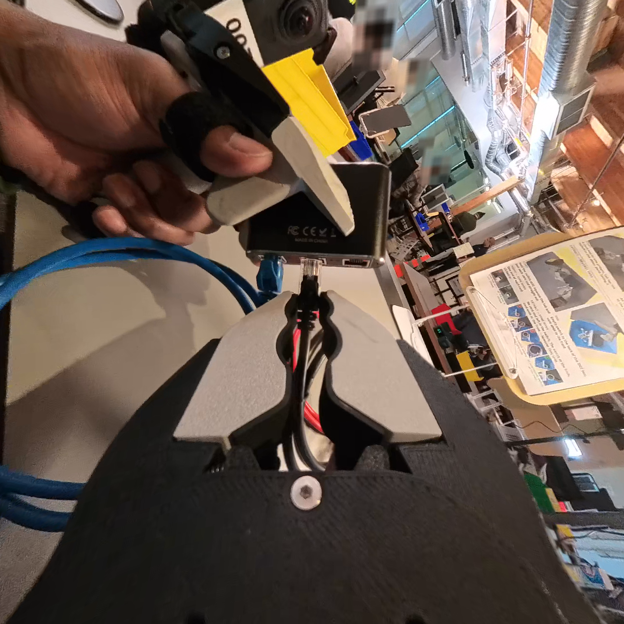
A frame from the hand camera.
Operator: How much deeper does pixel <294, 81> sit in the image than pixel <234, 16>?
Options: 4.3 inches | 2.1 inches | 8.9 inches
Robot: 8.9 inches
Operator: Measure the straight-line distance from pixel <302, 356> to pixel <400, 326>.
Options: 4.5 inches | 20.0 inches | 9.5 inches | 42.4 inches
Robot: 20.0 inches
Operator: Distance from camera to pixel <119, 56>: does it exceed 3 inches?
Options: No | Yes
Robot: Yes
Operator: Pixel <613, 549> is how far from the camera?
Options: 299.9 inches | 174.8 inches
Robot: 174.8 inches
